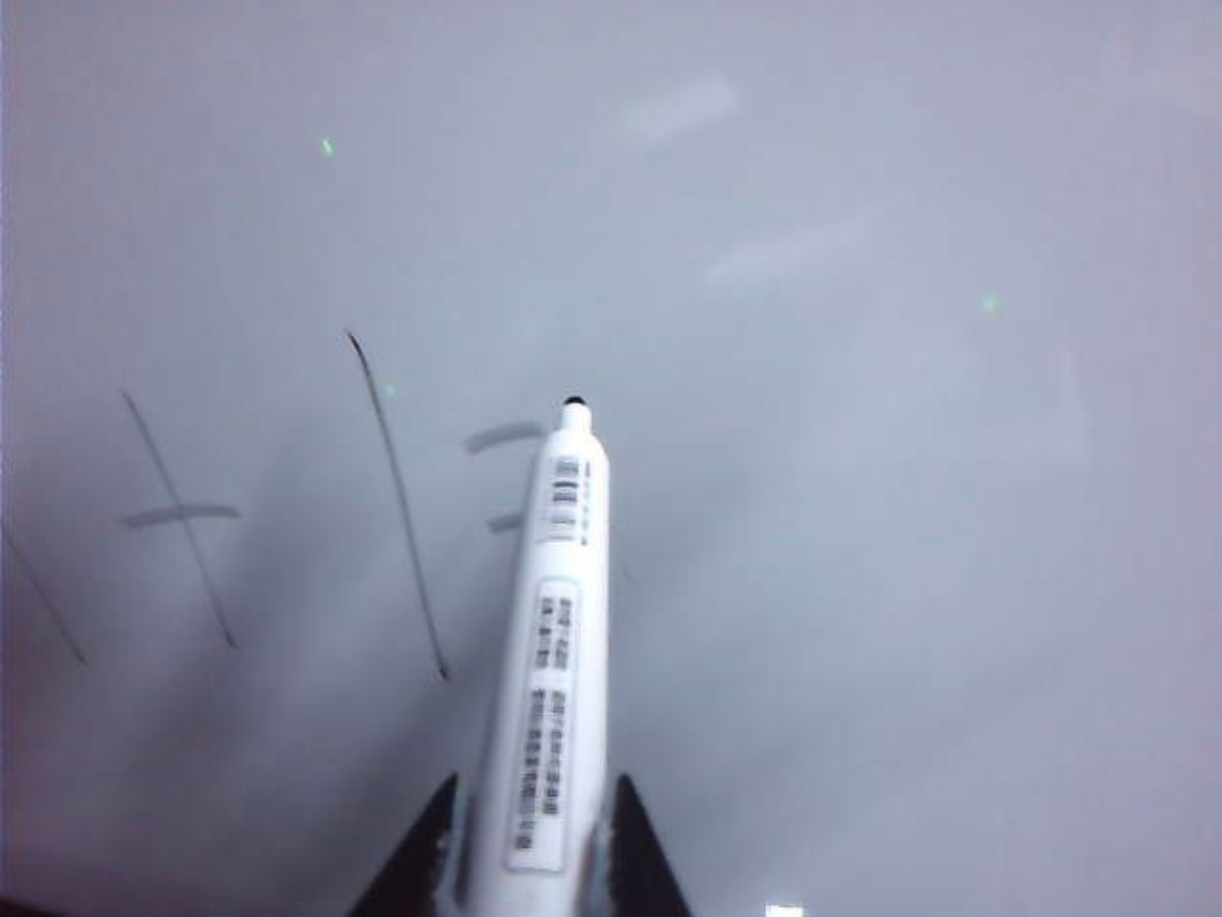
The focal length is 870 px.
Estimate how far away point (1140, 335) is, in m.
0.175
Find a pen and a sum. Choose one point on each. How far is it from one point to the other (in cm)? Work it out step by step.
Pen: at (550, 667), depth ~ 10.7 cm
Sum: at (186, 512), depth ~ 31.3 cm
Difference in the image plane ~ 14.8 cm
Depth difference = 31.3 - 10.7 = 20.6 cm
Distance = sqrt(difference in the image plane**2 + depth difference**2) = sqrt(14.8**2 + 20.6**2) = 25.4 cm
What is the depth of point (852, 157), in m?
0.181
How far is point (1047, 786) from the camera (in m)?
0.227
